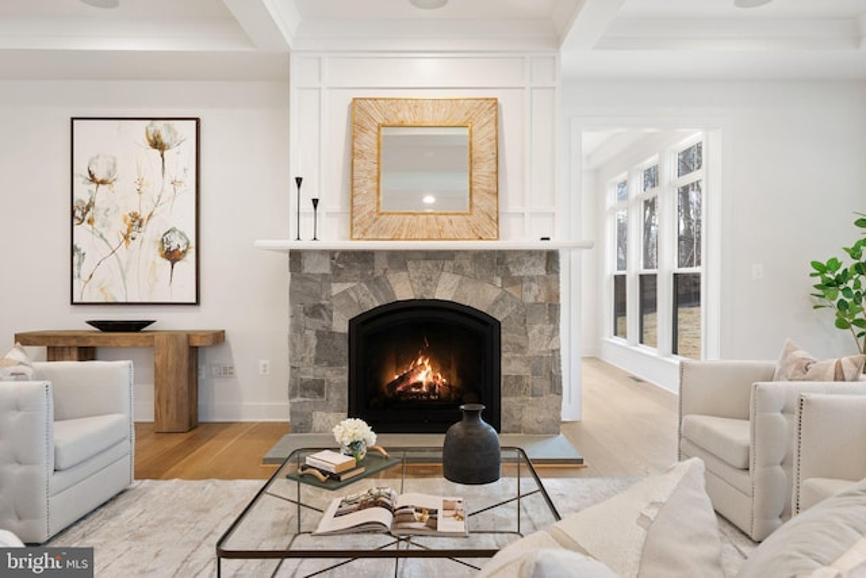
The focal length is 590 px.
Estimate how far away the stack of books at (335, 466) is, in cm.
206.8
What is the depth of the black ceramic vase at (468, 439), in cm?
206.4
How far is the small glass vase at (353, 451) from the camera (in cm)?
216.4
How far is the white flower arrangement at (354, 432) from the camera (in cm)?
215.5
